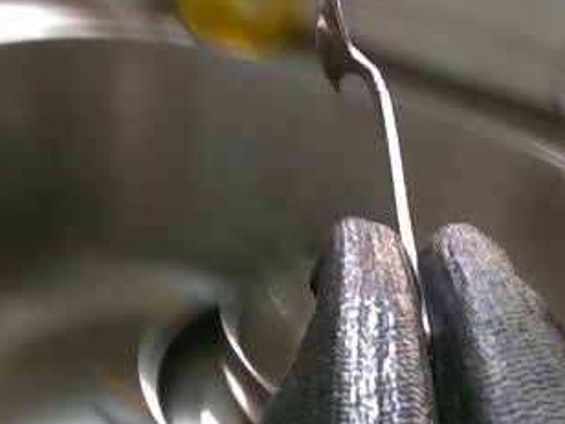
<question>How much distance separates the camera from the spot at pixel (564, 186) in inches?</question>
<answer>16.1 inches from the camera.</answer>
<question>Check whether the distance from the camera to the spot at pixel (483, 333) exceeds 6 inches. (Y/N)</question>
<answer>N</answer>
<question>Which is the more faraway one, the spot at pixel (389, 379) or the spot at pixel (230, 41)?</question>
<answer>The spot at pixel (230, 41) is further away.</answer>
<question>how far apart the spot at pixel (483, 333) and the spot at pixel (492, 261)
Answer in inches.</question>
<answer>Best guess: 0.6 inches.</answer>
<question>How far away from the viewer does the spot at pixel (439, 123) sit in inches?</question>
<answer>Depth: 17.3 inches.</answer>
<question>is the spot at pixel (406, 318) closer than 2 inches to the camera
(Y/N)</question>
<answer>N</answer>
